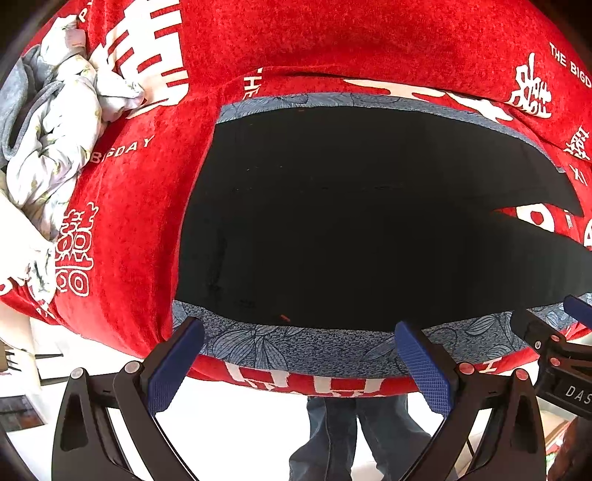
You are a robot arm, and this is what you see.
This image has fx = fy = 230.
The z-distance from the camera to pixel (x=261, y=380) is 25.5 centimetres.
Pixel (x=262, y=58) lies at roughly 31.1 centimetres from the camera.
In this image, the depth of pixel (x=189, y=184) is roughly 31.4 centimetres.
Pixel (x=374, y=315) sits 20.5 centimetres from the camera.
